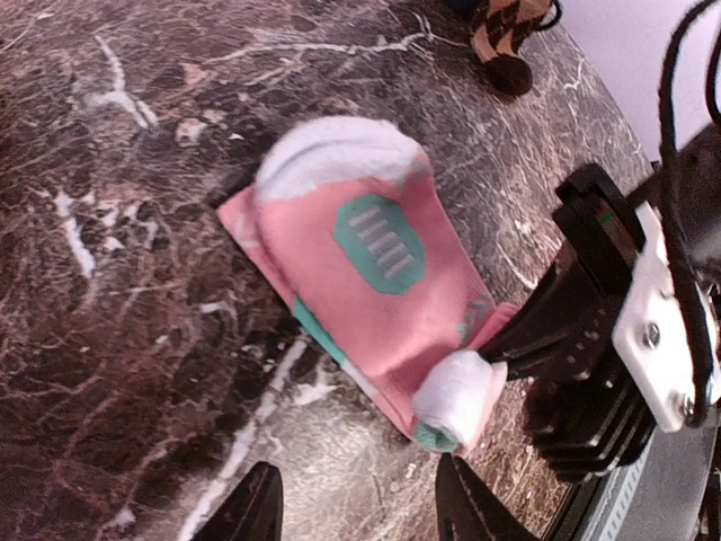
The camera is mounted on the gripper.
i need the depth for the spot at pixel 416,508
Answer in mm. about 169 mm
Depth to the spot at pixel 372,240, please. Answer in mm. about 178 mm
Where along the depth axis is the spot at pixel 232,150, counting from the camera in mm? about 169 mm
